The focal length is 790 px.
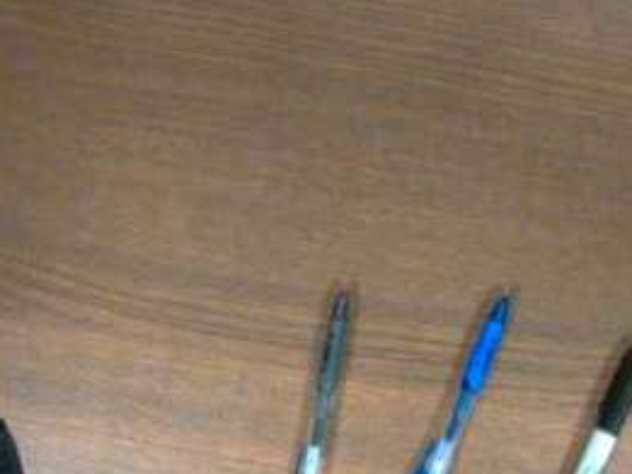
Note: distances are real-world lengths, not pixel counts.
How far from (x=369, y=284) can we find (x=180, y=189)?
0.414 ft

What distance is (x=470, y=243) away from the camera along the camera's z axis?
454 millimetres

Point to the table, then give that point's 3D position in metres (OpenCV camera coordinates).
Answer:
(117, 32), at (-0.122, -0.128, 0.499)

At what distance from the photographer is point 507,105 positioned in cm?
46.0

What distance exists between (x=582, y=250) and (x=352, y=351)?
0.477 feet

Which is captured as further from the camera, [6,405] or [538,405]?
[6,405]

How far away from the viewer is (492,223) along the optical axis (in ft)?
1.488

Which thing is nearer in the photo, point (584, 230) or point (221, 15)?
point (584, 230)

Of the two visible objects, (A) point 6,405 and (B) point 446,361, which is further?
(A) point 6,405

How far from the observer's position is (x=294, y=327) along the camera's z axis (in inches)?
18.20

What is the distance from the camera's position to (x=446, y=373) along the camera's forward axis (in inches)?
17.63

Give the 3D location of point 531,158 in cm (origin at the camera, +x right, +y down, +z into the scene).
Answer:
(12.9, -4.7, 45.5)

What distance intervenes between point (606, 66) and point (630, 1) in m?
0.046

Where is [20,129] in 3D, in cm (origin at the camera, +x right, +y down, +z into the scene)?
(-17.8, -6.7, 49.9)

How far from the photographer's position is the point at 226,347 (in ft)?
1.530

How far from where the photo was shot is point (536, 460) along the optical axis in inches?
17.15

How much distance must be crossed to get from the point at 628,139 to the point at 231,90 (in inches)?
9.51

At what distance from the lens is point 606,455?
1.393 feet
